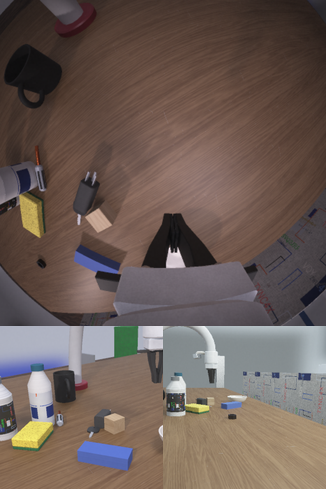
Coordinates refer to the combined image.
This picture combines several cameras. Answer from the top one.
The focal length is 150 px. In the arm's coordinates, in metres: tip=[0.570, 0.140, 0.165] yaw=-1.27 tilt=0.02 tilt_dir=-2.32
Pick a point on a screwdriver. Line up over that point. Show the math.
Screwdriver: pixel (40, 172)
Where the gripper would land: (167, 189)
Offset right in the picture ≈ -0.227 m
Offset up in the picture ≈ 0.025 m
Picture right, in the arm's axes = (cos(yaw), sin(yaw)) = (cos(-1.27), sin(-1.27)) = (0.296, -0.955)
Picture up, in the arm's axes = (-sin(yaw), cos(yaw)) = (0.955, 0.296)
Move = offset right × picture right + offset up × picture up = -0.227 × (0.296, -0.955) + 0.025 × (0.955, 0.296) = (-0.043, 0.224) m
Target = tip + move = (0.570, 0.140) + (-0.043, 0.224) = (0.527, 0.364) m
Distance to move = √((-0.043)² + 0.224²) = 0.228 m
Lined up to begin with (within 0.02 m)? 0.228 ≥ 0.02, so no
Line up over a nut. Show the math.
Nut: pixel (41, 263)
Where the gripper would land: (167, 189)
Offset right in the picture ≈ -0.331 m
Offset up in the picture ≈ -0.230 m
Picture right, in the arm's axes = (cos(yaw), sin(yaw)) = (cos(-1.27), sin(-1.27)) = (0.296, -0.955)
Picture up, in the arm's axes = (-sin(yaw), cos(yaw)) = (0.955, 0.296)
Move = offset right × picture right + offset up × picture up = -0.331 × (0.296, -0.955) + (-0.230) × (0.955, 0.296) = (-0.318, 0.248) m
Target = tip + move = (0.570, 0.140) + (-0.318, 0.248) = (0.252, 0.388) m
Distance to move = √((-0.318)² + 0.248²) = 0.403 m
Lined up to begin with (within 0.02 m)? 0.403 ≥ 0.02, so no
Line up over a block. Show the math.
Block: pixel (101, 216)
Where the gripper would land: (167, 189)
Offset right in the picture ≈ -0.097 m
Offset up in the picture ≈ -0.034 m
Picture right, in the arm's axes = (cos(yaw), sin(yaw)) = (cos(-1.27), sin(-1.27)) = (0.296, -0.955)
Picture up, in the arm's axes = (-sin(yaw), cos(yaw)) = (0.955, 0.296)
Move = offset right × picture right + offset up × picture up = -0.097 × (0.296, -0.955) + (-0.034) × (0.955, 0.296) = (-0.061, 0.083) m
Target = tip + move = (0.570, 0.140) + (-0.061, 0.083) = (0.509, 0.223) m
Distance to move = √((-0.061)² + 0.083²) = 0.103 m
Lined up to begin with (within 0.02 m)? 0.103 ≥ 0.02, so no
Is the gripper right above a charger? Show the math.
Charger: pixel (86, 193)
Where the gripper would land: (167, 189)
Offset right in the picture ≈ -0.116 m
Offset up in the picture ≈ 0.003 m
Picture right, in the arm's axes = (cos(yaw), sin(yaw)) = (cos(-1.27), sin(-1.27)) = (0.296, -0.955)
Picture up, in the arm's axes = (-sin(yaw), cos(yaw)) = (0.955, 0.296)
Move = offset right × picture right + offset up × picture up = -0.116 × (0.296, -0.955) + 0.003 × (0.955, 0.296) = (-0.031, 0.112) m
Target = tip + move = (0.570, 0.140) + (-0.031, 0.112) = (0.539, 0.252) m
Distance to move = √((-0.031)² + 0.112²) = 0.116 m
Lined up (within 0.02 m)? 0.116 ≥ 0.02, so no
